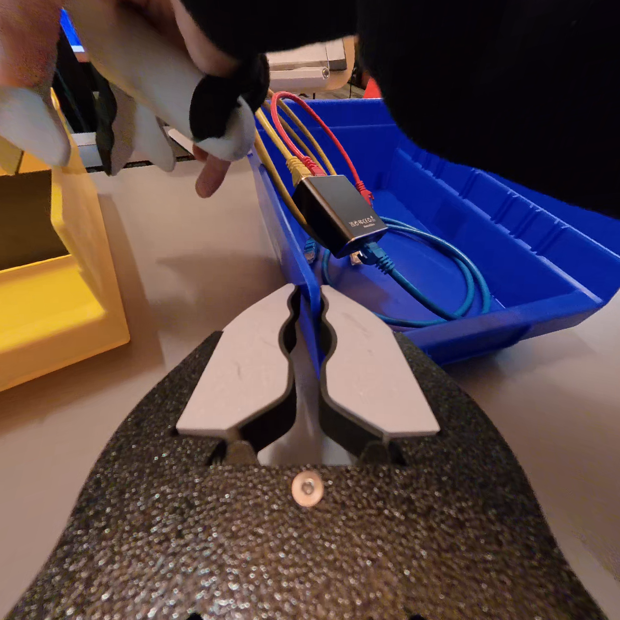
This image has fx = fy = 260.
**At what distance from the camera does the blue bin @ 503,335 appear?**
The depth is 15.2cm.

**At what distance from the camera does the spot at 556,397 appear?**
The depth is 18.8cm.

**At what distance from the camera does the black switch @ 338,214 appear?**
The depth is 16.5cm.

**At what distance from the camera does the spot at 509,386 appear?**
The depth is 19.1cm.

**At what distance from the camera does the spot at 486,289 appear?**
The depth is 22.8cm.

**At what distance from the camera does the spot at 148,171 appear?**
The depth is 38.1cm.

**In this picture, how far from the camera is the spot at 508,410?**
The depth is 18.0cm.

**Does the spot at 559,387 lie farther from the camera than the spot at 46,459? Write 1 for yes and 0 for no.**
1

